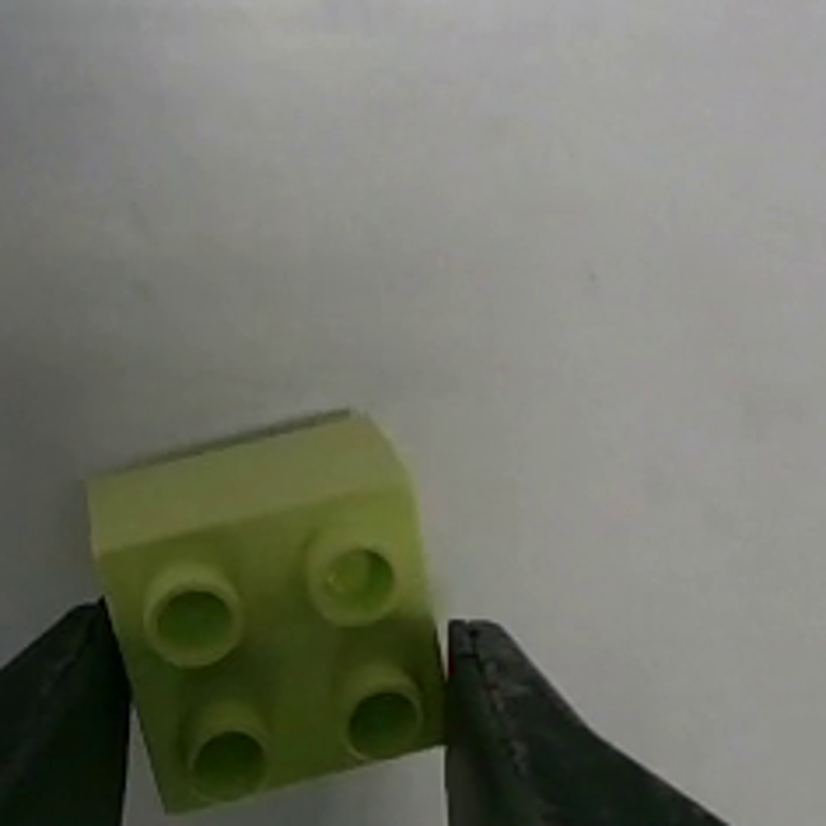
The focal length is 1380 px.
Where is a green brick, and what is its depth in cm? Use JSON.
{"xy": [260, 565], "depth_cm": 13.3}
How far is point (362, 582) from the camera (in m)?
0.136
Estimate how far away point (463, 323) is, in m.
0.153
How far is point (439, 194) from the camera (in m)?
0.147
